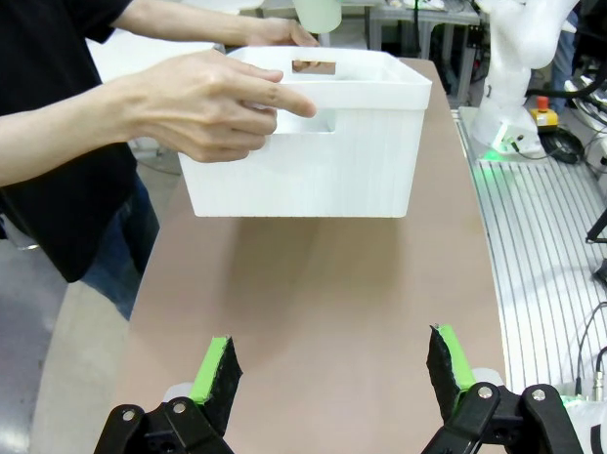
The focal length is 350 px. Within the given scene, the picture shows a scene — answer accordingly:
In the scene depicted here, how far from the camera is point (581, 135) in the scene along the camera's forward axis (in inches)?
36.08

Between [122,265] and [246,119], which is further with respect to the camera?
[122,265]

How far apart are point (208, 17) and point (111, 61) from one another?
95.6 cm

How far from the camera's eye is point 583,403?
40.4 centimetres

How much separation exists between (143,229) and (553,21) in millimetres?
1102

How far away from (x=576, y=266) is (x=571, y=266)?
0.049 feet

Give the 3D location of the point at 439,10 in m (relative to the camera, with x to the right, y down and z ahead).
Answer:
(0.739, -1.191, 1.590)

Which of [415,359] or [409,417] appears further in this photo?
[415,359]

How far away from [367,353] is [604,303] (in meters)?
0.610

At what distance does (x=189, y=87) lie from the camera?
243 mm

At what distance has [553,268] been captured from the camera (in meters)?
0.664

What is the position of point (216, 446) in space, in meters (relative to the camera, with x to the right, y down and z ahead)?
(-0.022, 0.056, 0.077)

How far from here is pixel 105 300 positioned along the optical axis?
1.598 m

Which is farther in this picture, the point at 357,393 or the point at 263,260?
the point at 263,260

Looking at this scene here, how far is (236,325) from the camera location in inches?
20.58

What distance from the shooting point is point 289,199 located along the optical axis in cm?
39.5

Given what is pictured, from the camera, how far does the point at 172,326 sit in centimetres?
52.9

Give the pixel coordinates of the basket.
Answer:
[314,149]
